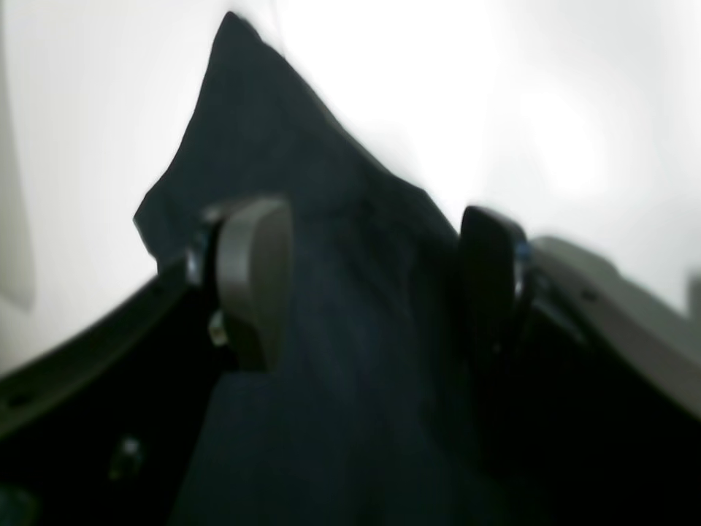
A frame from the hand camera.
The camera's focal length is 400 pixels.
How much is the distance from the surface at (x=324, y=153) to the surface at (x=205, y=83)?
Answer:
4.8 in
When you look at this picture and think about how far things are from the camera, which would you say is nearer, the surface at (x=695, y=92) or the surface at (x=324, y=153)?
Answer:
the surface at (x=695, y=92)
What depth would a depth sensor at the camera report for the surface at (x=659, y=219)?
Answer:
5.0 in
I need the actual distance from the surface at (x=629, y=46) to the surface at (x=626, y=254), not the on-screen one.
Answer:
2.8 in
So how far away from us is the surface at (x=205, y=83) in this picture?
Answer:
10.5 in
From this vantage point, how far off is the surface at (x=626, y=254)?
Answer:
5.2 in
